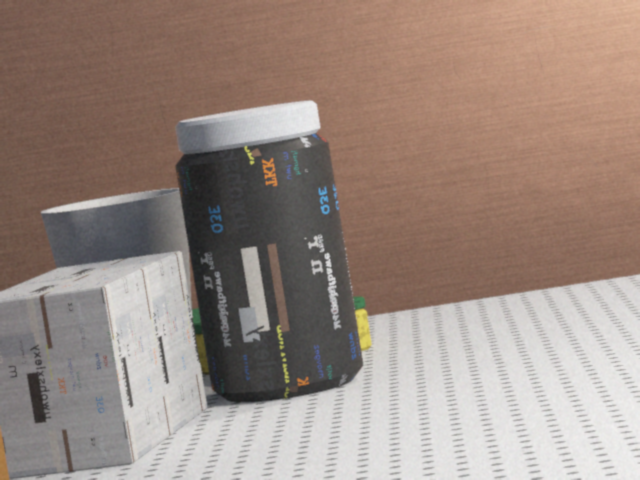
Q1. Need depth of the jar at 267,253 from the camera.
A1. ~1112 mm

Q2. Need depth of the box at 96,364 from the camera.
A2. ~1006 mm

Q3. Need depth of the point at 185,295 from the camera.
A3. ~1120 mm

